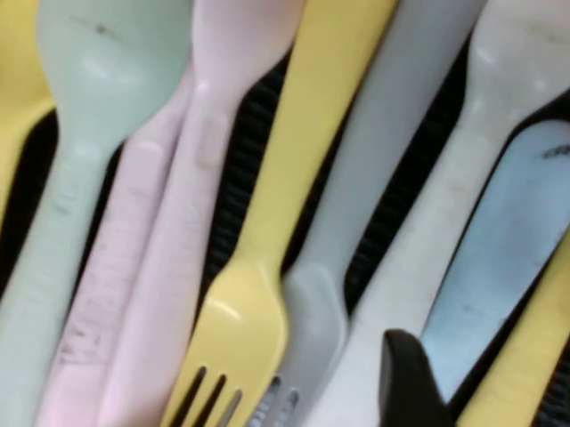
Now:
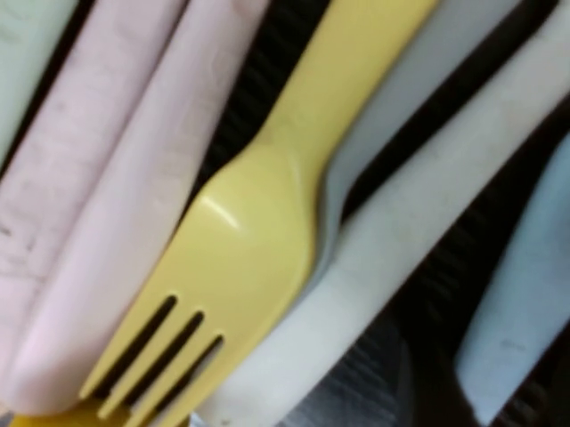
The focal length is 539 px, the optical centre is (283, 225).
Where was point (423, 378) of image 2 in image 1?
on the gripper
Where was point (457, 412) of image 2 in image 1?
on the gripper
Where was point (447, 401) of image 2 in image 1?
on the gripper
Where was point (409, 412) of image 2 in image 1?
on the gripper
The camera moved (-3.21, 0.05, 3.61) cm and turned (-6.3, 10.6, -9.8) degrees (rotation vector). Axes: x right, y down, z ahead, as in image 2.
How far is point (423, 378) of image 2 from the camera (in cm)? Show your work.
Match in image 1: it moves with the camera, so can't triangulate
Depth by eye ≈ 9.4 cm
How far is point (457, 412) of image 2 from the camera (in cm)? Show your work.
Match in image 1: it moves with the camera, so can't triangulate
Depth by eye ≈ 8.5 cm
